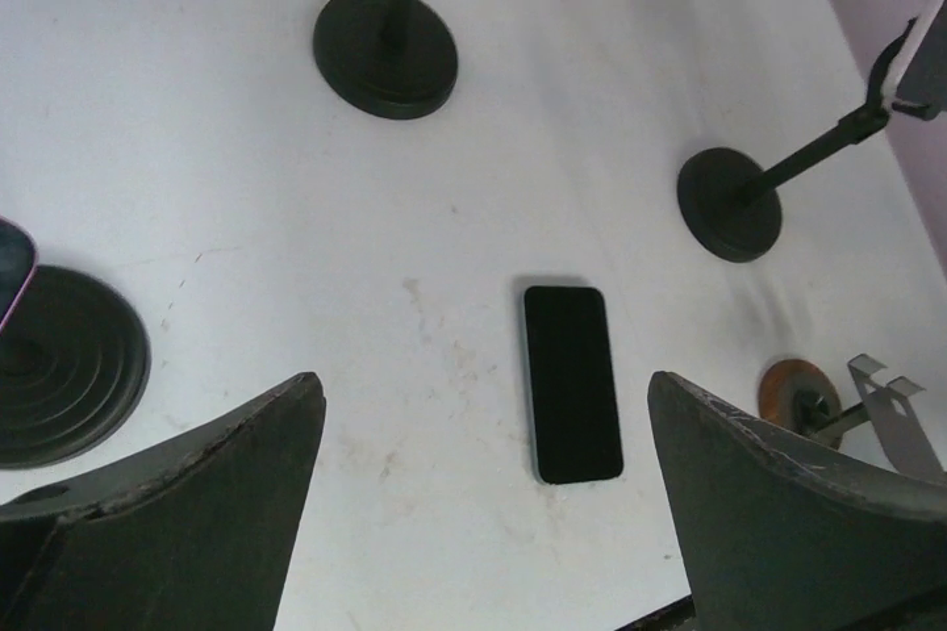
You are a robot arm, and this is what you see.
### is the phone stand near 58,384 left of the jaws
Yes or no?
Yes.

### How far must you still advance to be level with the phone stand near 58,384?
8.3 centimetres.

